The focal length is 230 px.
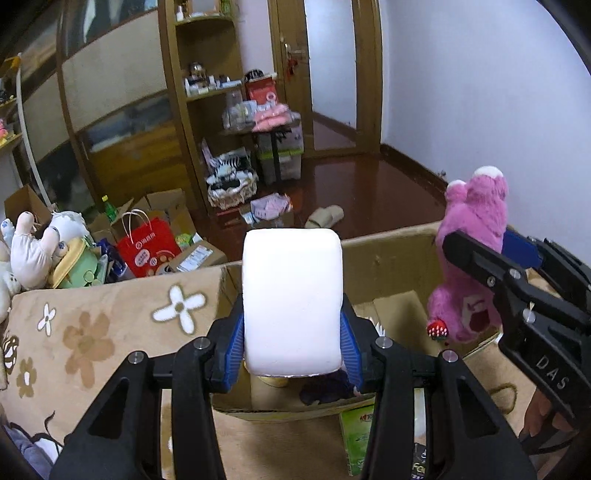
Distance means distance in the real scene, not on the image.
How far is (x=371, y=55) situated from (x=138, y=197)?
203.6 cm

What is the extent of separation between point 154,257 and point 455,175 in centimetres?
175.7

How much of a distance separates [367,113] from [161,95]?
5.252 ft

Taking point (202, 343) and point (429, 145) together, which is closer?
point (202, 343)

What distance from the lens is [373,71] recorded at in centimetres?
142.6

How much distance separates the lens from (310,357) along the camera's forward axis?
0.308 feet

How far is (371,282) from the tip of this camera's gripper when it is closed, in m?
0.165

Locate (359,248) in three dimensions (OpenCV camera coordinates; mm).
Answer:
(69, 8, 229)

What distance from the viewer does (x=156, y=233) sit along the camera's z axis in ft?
2.526

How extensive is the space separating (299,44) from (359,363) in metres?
1.876

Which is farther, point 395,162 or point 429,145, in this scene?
point 395,162

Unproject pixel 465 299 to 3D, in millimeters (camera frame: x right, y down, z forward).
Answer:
(101, 34, 101)

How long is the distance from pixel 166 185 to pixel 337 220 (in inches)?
38.35

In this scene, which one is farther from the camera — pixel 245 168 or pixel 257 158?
pixel 257 158

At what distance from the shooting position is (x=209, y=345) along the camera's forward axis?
7.4 cm

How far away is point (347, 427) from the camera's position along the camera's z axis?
0.155 meters

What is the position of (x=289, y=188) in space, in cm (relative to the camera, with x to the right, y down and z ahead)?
(-2.0, -34.8, 147.1)

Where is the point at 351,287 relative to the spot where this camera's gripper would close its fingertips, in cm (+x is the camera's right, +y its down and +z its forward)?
(7.1, 2.1, 13.3)

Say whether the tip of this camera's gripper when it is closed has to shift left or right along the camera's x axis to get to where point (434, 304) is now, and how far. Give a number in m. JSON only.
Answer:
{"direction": "right", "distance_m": 0.092}

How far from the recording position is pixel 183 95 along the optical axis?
32.65 inches

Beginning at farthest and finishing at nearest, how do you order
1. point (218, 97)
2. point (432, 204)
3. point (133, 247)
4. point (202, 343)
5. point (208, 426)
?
point (432, 204) > point (218, 97) > point (133, 247) > point (202, 343) > point (208, 426)

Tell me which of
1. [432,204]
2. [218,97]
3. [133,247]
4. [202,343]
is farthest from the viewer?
[432,204]

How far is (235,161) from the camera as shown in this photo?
1.167 metres

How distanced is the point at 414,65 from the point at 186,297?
192.8 cm

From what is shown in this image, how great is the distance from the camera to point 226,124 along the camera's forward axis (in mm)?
1033

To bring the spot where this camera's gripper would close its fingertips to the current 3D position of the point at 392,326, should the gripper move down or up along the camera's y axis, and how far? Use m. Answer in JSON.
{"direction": "down", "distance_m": 0.074}

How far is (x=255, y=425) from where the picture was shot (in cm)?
18.2
